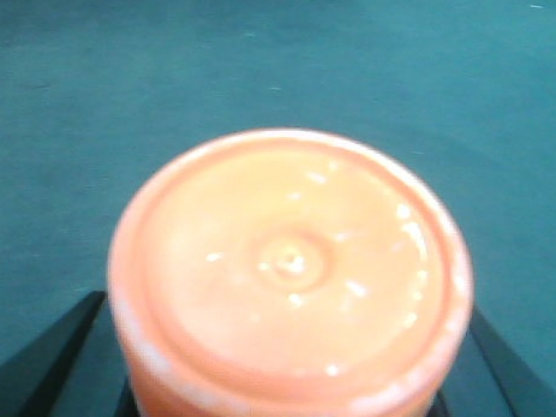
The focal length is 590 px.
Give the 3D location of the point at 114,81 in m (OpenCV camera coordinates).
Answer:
(-0.178, -0.139, 0.636)

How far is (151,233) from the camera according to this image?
3.62 inches

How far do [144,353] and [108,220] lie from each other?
1.437ft

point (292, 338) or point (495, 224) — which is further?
point (495, 224)

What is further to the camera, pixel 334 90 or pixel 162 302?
pixel 334 90

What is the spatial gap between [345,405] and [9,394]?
45 mm

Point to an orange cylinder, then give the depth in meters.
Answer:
(287, 281), 0.088 meters

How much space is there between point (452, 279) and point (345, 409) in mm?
26

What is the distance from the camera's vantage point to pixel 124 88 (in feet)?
2.06

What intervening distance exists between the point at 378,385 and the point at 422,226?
2.8 cm

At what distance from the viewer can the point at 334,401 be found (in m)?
0.08

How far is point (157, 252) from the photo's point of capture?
0.296 ft

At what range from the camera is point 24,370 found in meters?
0.09

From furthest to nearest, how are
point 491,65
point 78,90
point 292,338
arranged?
point 491,65 → point 78,90 → point 292,338

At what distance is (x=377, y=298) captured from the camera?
0.286 feet

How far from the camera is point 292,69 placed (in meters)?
0.67

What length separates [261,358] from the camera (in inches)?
3.16

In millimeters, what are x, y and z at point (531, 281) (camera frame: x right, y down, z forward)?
(200, 57, 483)
